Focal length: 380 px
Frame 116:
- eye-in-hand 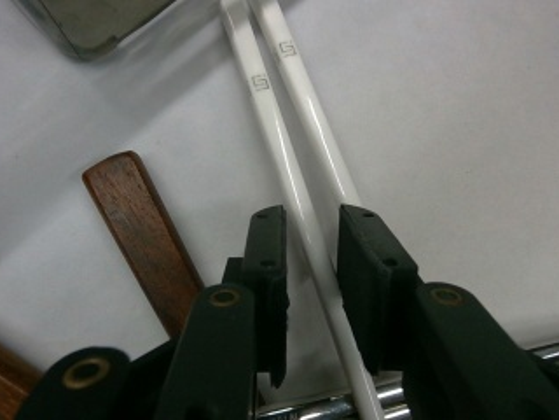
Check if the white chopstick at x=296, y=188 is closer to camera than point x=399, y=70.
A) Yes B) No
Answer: A) Yes
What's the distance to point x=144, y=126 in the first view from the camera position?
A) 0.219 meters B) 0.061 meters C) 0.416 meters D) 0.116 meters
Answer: D) 0.116 meters
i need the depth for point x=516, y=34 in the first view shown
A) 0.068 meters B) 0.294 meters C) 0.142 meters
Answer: C) 0.142 meters
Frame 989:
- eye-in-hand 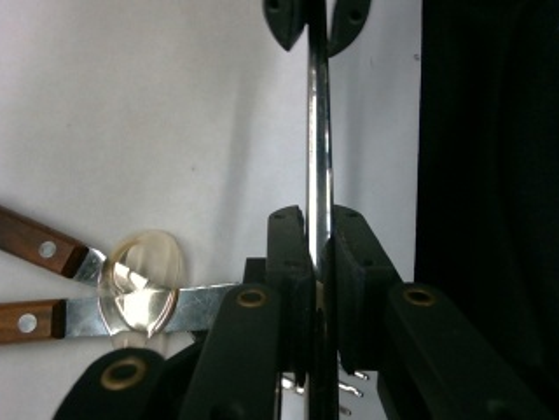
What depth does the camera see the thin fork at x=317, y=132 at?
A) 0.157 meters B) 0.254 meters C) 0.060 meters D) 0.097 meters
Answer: D) 0.097 meters
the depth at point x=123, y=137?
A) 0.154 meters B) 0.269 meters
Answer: A) 0.154 meters
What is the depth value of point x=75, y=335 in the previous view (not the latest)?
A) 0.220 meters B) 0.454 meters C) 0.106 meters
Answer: C) 0.106 meters
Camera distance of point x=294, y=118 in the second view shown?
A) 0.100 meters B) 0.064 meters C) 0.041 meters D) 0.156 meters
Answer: D) 0.156 meters
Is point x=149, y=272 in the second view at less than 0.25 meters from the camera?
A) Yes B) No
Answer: A) Yes
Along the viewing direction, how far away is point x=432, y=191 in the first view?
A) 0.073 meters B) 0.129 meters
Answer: B) 0.129 meters
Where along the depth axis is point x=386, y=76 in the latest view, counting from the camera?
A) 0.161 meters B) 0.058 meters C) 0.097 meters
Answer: A) 0.161 meters
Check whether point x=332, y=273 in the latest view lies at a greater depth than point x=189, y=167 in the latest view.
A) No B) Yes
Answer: A) No
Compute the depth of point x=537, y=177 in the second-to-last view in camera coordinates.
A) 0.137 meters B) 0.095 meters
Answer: A) 0.137 meters
